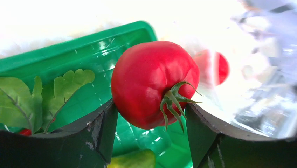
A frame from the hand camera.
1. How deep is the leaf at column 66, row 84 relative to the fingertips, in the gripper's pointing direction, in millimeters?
Approx. 46 mm.
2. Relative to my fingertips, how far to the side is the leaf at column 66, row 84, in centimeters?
It's 11.2 cm to the left.
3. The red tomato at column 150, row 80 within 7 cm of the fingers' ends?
Yes
